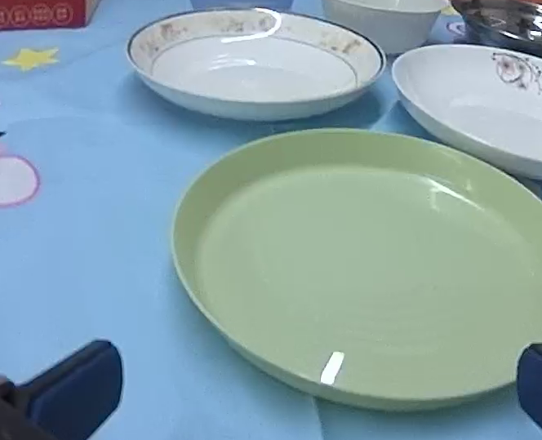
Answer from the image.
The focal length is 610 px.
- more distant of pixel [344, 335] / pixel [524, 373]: pixel [344, 335]
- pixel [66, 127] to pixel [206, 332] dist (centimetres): 18.7
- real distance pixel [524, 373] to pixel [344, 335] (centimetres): 10.9
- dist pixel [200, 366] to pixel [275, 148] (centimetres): 13.8
